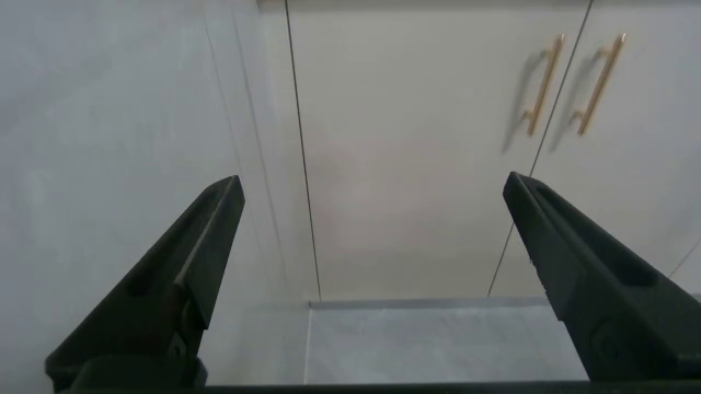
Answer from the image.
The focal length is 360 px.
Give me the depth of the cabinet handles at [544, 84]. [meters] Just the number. 0.503
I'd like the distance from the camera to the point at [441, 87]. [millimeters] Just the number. 510
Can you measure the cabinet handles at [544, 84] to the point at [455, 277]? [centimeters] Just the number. 43.0
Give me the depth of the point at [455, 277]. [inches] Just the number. 30.4
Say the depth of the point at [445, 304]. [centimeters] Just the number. 91.8
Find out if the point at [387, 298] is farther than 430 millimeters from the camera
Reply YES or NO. YES.
